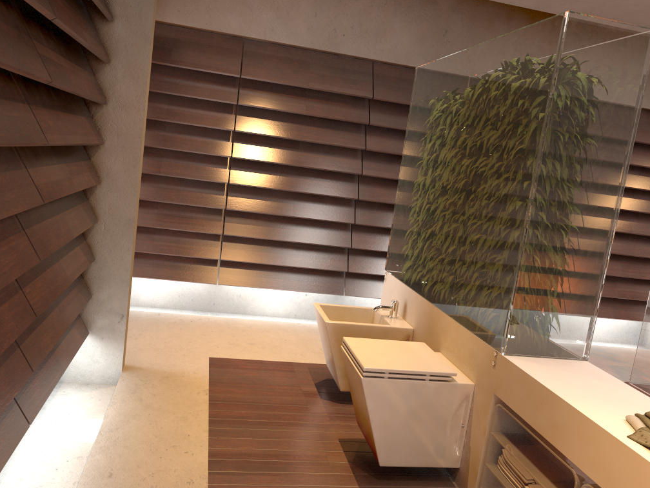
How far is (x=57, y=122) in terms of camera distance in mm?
2022

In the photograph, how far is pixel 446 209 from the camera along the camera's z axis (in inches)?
105

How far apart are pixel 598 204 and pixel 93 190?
223 cm

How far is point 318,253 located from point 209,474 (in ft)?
8.06

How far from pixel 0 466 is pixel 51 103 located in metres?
1.21

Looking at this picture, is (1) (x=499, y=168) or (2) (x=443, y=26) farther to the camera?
(2) (x=443, y=26)

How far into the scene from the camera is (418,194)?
9.99ft

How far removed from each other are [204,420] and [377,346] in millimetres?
852

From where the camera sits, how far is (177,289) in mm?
4385

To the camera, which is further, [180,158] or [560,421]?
[180,158]

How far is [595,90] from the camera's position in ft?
6.44

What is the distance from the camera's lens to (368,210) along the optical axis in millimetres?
4452

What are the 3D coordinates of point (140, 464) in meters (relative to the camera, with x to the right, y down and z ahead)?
(-0.69, 0.83, 2.15)

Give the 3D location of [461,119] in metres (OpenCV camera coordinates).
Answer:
(0.63, -0.57, 2.62)

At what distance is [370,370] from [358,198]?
2.46 meters

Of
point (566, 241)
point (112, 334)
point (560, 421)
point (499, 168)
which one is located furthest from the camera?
point (112, 334)

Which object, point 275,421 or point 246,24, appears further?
point 246,24

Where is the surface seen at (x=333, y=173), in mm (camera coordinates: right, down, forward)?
(67, -541, 4384)

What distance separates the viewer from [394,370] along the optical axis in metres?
2.17

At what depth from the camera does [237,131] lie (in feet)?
13.5

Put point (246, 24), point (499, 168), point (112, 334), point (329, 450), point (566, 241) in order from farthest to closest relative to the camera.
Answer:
point (246, 24), point (112, 334), point (329, 450), point (499, 168), point (566, 241)

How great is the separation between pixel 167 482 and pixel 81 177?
129 cm

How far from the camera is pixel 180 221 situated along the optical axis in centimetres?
416
